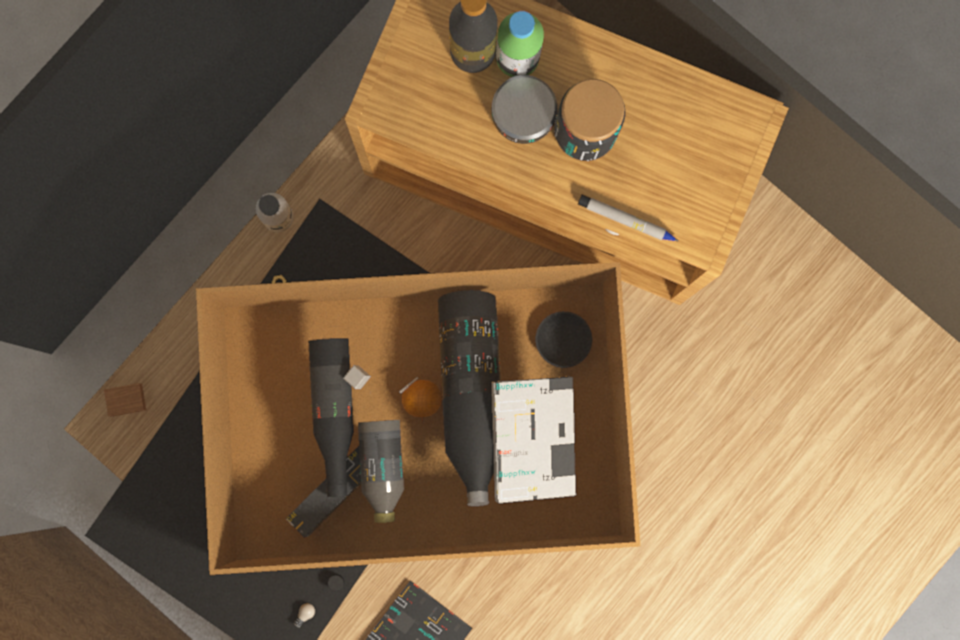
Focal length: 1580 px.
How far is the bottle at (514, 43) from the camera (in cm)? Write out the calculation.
Real size ≈ 5.5 cm
Edge pixels: (497, 41), (541, 47)
Size in pixels = √((541 - 497)² + (47 - 41)²) = 44 px
Distance from the camera = focal length · real size / size in pixels = 1580 · 5.5 / 44 = 197.5 cm
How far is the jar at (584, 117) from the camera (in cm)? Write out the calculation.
Real size ≈ 8.0 cm
Edge pixels: (559, 109), (620, 130)
Size in pixels = √((620 - 559)² + (130 - 109)²) = 65 px
Distance from the camera = focal length · real size / size in pixels = 1580 · 8.0 / 65 = 194.5 cm
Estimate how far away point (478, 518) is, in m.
2.416
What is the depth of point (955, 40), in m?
3.197
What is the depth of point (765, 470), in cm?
243.0
